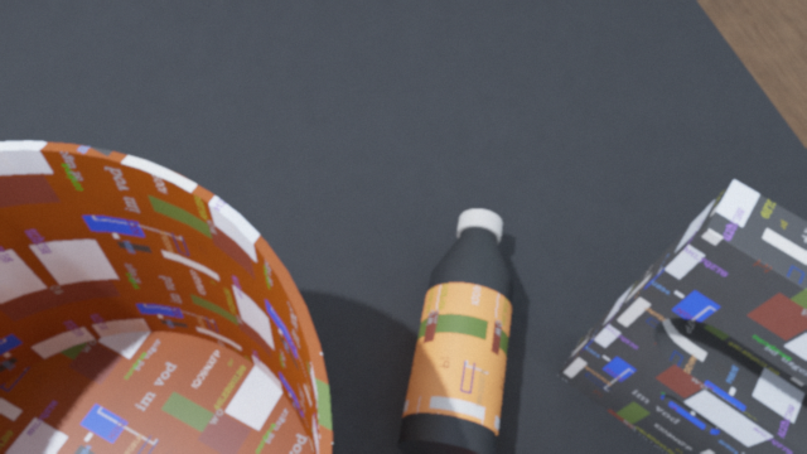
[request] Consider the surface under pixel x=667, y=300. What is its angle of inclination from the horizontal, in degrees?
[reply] 90 degrees
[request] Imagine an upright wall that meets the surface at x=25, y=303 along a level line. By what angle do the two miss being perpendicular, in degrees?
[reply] 89 degrees
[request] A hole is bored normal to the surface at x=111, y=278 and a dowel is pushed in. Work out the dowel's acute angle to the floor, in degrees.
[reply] 1 degree
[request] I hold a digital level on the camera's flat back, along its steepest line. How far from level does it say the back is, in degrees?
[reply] 32 degrees
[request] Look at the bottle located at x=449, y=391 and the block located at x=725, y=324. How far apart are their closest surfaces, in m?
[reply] 0.042 m
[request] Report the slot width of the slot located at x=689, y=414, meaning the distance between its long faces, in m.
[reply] 0.011 m
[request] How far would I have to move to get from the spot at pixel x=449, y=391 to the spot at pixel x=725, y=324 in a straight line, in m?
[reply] 0.142 m
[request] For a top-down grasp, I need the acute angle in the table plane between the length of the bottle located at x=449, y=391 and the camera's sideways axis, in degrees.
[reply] 79 degrees
